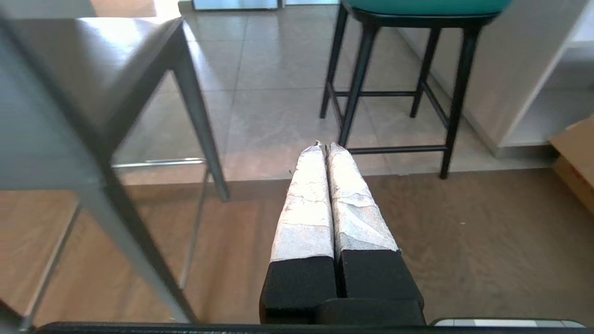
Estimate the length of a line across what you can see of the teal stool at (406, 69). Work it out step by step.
True size ≈ 46.2 cm
Edge pixels: (332, 49), (466, 86)
Size in the image = √((466 − 332)² + (86 − 49)²) = 139 px
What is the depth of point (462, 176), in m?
1.086
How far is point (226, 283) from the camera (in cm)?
81.1
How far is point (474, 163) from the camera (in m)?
1.127
